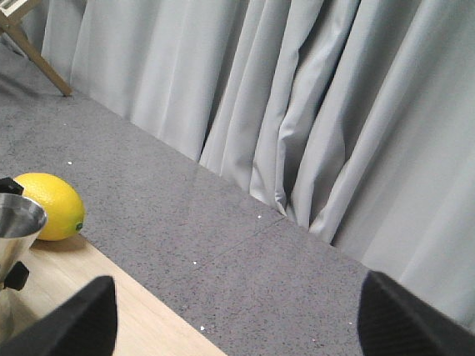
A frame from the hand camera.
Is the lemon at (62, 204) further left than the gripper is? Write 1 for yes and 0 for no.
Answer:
1
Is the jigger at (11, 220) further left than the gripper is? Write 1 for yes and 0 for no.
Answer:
1
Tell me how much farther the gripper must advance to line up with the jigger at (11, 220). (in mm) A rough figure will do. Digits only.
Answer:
165
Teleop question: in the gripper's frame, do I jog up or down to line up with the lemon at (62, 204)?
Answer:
down
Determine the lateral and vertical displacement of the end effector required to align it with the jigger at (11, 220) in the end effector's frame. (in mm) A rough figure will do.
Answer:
161 left, 49 down
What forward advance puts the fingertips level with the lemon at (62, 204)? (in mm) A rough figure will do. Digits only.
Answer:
279
